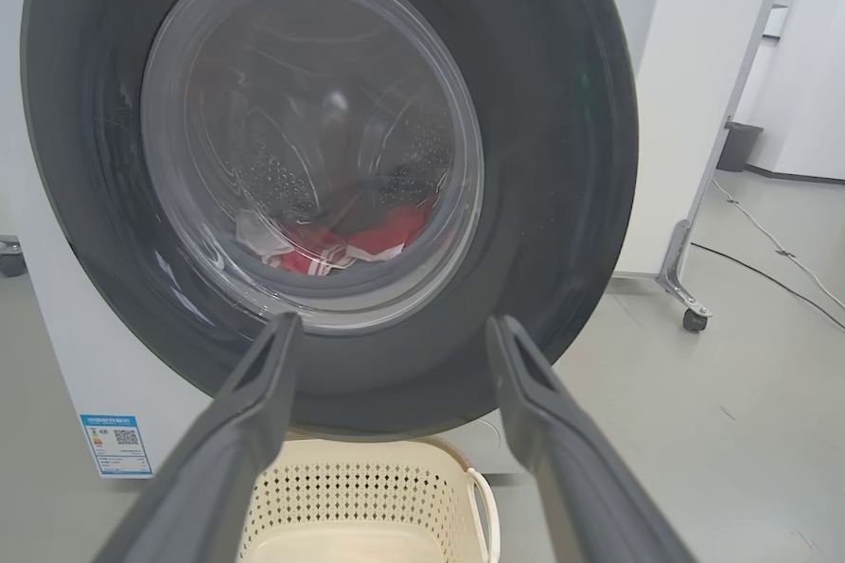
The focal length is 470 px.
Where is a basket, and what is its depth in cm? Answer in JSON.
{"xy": [361, 531], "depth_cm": 59.4}
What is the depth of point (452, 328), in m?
0.363
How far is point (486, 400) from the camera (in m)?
0.360
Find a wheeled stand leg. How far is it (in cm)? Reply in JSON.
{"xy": [698, 313], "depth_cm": 112.9}
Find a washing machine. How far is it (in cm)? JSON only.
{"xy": [311, 112], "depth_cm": 46.7}
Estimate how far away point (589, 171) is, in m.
0.275
